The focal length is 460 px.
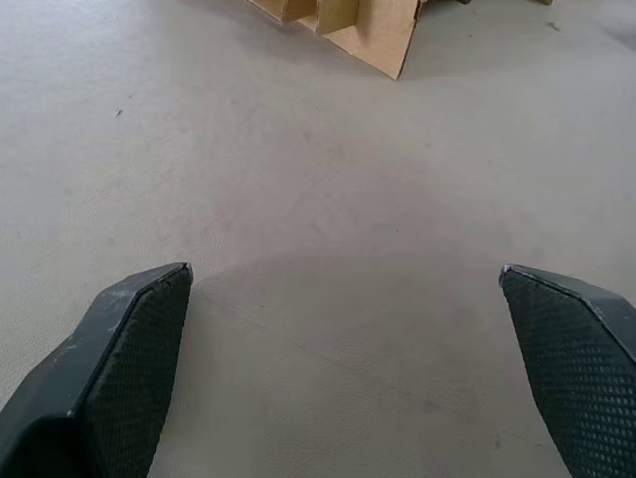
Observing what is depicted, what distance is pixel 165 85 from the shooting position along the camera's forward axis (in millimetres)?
148

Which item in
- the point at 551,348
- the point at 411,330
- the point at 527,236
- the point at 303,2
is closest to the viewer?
the point at 551,348

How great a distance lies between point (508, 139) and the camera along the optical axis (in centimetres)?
15.5

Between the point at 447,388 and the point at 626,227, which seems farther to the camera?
the point at 626,227

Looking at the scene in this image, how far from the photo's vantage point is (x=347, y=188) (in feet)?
0.425

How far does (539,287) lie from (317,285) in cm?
4.7

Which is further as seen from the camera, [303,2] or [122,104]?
[303,2]

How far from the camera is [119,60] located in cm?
15.4

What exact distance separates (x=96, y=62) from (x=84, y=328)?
11.7 centimetres

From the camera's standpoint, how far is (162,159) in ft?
0.414

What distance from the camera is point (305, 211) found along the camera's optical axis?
0.121m

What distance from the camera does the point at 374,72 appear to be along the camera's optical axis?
17.0 centimetres

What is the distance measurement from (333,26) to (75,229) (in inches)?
4.62

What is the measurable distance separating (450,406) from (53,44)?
0.167 meters

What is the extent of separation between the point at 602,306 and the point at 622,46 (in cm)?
20.2

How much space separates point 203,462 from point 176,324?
27mm

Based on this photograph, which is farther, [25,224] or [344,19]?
[344,19]

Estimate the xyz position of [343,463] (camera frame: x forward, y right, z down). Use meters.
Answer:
(0.083, 0.005, 0.041)

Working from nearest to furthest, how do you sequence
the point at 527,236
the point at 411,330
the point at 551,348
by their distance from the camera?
the point at 551,348 → the point at 411,330 → the point at 527,236

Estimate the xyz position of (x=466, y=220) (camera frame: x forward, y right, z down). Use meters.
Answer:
(0.128, 0.041, -0.005)

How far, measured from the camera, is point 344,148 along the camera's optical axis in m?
0.141

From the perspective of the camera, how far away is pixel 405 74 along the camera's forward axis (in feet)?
0.567

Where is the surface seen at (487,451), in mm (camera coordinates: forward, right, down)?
(86, 32, 40)
